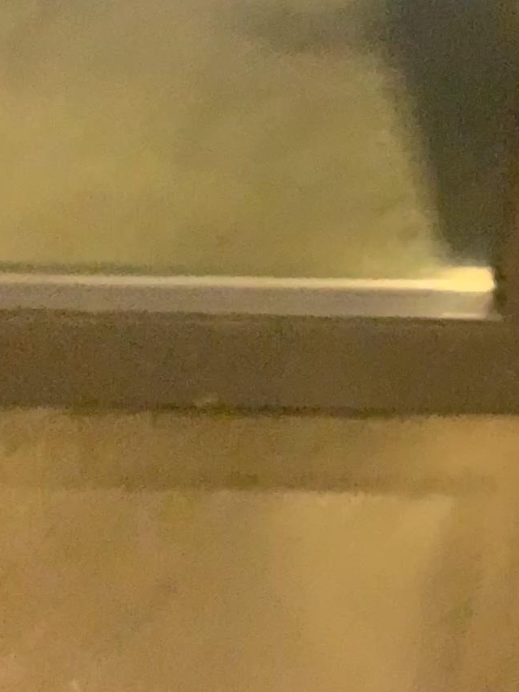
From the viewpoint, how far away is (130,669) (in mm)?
1392

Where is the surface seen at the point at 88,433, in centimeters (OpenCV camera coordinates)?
(-20, 10, 157)

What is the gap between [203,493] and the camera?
1.51 metres

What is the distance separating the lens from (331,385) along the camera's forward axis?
4.99 ft

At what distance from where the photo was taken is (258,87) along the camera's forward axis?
189 cm

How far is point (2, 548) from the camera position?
148 centimetres

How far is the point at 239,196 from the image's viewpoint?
1.77m

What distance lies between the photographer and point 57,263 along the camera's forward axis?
5.55ft

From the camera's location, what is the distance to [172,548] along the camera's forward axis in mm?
1473

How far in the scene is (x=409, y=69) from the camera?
6.25ft

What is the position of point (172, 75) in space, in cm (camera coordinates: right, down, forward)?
(-13, -40, 191)
